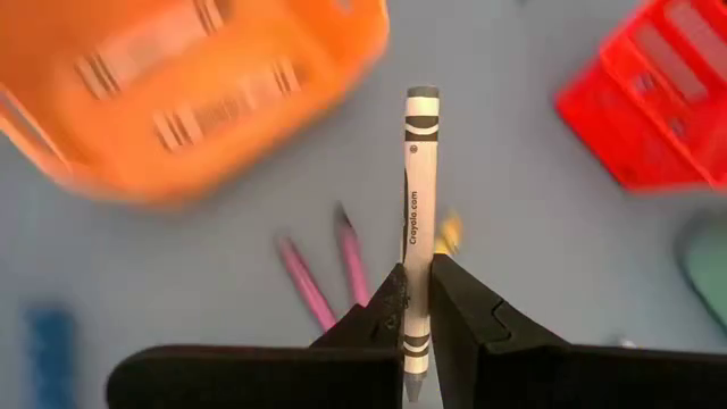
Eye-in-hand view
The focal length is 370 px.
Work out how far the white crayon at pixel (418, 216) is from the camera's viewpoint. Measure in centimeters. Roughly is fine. 9
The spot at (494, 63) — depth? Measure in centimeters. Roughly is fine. 27
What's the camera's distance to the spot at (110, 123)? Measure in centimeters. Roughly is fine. 18
